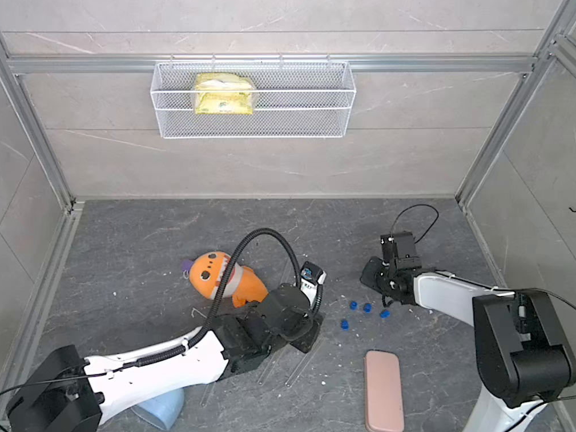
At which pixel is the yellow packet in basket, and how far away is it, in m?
(230, 99), 0.877 m
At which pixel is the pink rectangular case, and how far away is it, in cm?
(383, 398), 84.0 cm
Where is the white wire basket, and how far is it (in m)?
(189, 99), 0.887 m
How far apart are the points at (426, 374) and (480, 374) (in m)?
0.380
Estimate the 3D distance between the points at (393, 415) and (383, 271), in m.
0.286
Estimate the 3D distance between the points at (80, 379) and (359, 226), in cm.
89.0
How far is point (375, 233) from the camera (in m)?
1.156
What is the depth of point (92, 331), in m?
0.971
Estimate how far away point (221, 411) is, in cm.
85.2
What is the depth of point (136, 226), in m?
1.173
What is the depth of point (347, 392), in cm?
87.8
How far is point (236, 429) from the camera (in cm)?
83.1
